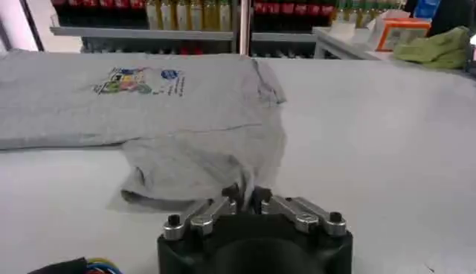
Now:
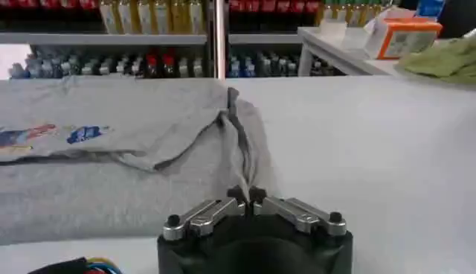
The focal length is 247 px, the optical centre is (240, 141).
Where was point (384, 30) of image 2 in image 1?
[382, 27]
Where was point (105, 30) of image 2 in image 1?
[148, 26]
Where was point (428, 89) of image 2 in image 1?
[410, 70]
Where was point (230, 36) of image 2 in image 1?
[253, 34]
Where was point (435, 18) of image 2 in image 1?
[429, 19]
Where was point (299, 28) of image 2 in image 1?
[313, 28]
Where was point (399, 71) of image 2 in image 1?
[393, 59]
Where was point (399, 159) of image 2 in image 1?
[372, 102]
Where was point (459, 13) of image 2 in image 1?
[456, 17]
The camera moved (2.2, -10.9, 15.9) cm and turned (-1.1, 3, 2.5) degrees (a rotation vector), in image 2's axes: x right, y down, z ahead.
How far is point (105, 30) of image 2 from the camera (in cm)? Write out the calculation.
In image 1: (148, 26)
Lens distortion: small
Corrected for the turn = (148, 26) rotated by (1.1, -3, -2.5) degrees = (127, 22)
Shift in x = 127 - 105 = 22 px
Pixels from centre = 127 - 240 = -113 px
Depth = (focal length * move right - pixels from centre * move ahead) / shift = (247 * 2.2 - (-113) * 15.9) / 22 = (543.4 - (-1796.7)) / 22 = 2340.1 / 22 = 106.4 cm
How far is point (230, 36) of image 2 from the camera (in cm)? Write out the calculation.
In image 1: (253, 34)
Lens distortion: small
Corrected for the turn = (253, 34) rotated by (1.1, -3, -2.5) degrees = (235, 28)
Shift in y = 28 - 36 = -8 px, too small to triangulate
Depth by eye ≈ 109.9 cm
